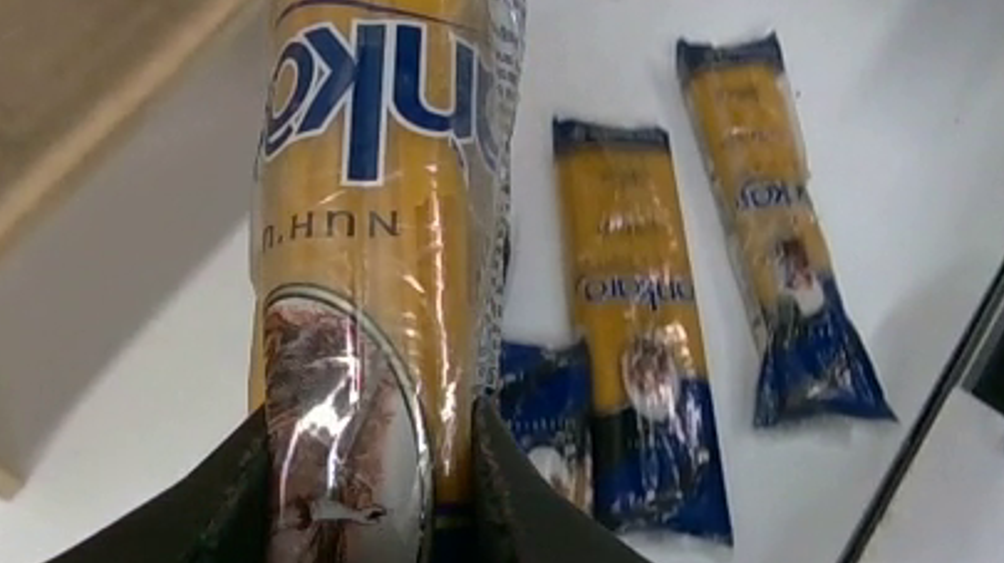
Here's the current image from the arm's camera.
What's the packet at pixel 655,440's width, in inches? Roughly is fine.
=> 3
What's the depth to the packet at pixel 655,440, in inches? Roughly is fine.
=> 23
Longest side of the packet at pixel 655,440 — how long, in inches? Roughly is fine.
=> 11
